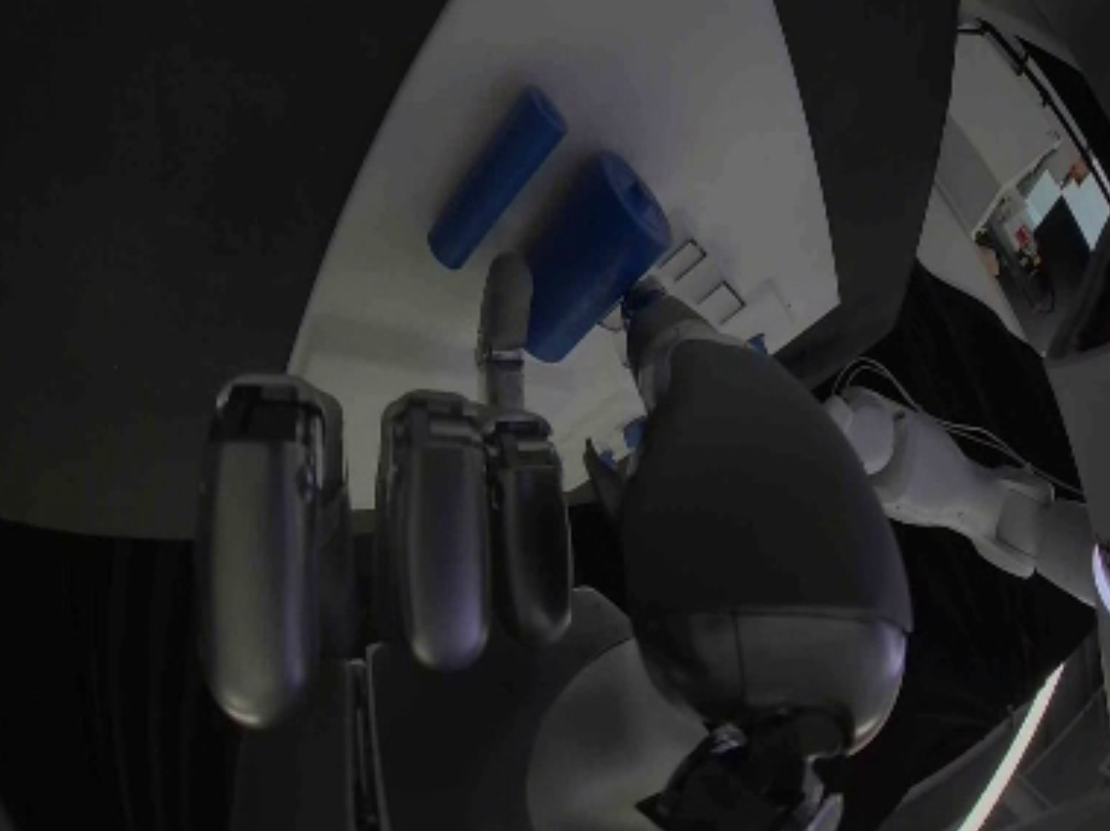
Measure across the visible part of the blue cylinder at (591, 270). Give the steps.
Physical size ≈ 2.8 cm
Edges: (549, 230), (619, 296)
Size in the image = √((619 − 549)² + (296 − 230)²) = 96 px
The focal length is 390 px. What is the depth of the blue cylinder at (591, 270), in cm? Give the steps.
Depth = focal length × physical size / size in the image = 390 × 2.8 / 96 = 11.4 cm
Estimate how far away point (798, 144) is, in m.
0.150
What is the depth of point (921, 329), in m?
1.019
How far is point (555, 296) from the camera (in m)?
0.128
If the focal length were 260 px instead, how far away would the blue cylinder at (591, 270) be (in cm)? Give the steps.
Depth = focal length × physical size / size in the image = 260 × 2.8 / 96 = 7.6 cm
